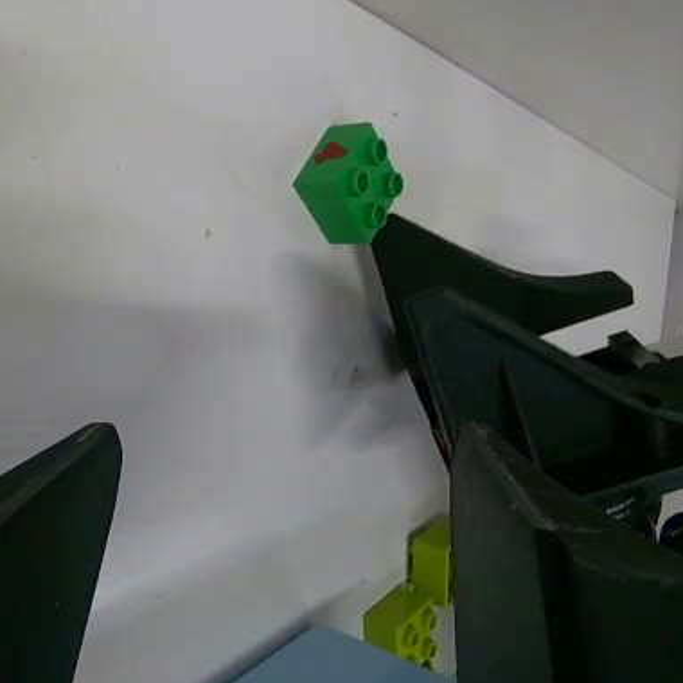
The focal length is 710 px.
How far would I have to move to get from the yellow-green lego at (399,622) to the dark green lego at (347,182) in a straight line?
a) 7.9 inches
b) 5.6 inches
a

